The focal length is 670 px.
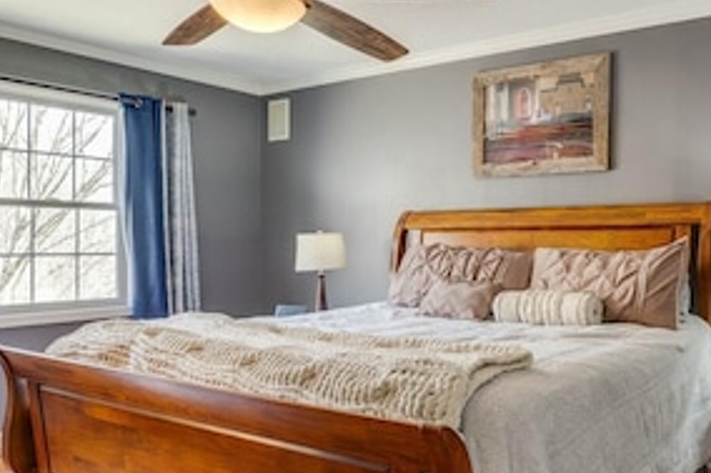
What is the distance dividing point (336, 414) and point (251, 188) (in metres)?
4.17

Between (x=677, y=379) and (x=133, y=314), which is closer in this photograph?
(x=677, y=379)

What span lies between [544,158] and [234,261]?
8.78ft

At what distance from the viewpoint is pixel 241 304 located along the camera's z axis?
5.57 m

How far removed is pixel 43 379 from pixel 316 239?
2.23 meters

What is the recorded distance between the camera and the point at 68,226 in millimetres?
4815

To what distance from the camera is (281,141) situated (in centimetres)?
555

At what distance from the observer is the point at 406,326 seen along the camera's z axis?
3181mm

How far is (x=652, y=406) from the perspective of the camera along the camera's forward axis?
2.17m

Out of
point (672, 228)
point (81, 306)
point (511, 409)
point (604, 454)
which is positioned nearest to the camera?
point (511, 409)

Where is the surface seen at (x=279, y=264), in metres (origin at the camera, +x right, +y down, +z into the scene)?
(-0.55, 0.22, 5.58)

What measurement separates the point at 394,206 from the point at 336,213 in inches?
22.0

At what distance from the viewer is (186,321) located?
2740 millimetres

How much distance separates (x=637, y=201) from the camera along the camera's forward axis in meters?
3.51

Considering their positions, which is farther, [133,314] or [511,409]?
[133,314]

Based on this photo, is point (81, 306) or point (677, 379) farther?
point (81, 306)

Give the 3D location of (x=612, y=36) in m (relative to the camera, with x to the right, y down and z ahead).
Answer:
(1.46, -1.14, 3.63)

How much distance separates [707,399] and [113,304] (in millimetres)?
3850

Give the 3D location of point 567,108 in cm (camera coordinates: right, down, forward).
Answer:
(125, -75, 380)

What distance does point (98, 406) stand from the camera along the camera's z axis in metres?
2.35

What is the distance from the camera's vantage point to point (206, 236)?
5.34 metres

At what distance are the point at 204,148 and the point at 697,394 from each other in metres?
3.92

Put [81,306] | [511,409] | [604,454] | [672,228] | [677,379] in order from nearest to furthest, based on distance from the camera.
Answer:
[511,409] < [604,454] < [677,379] < [672,228] < [81,306]
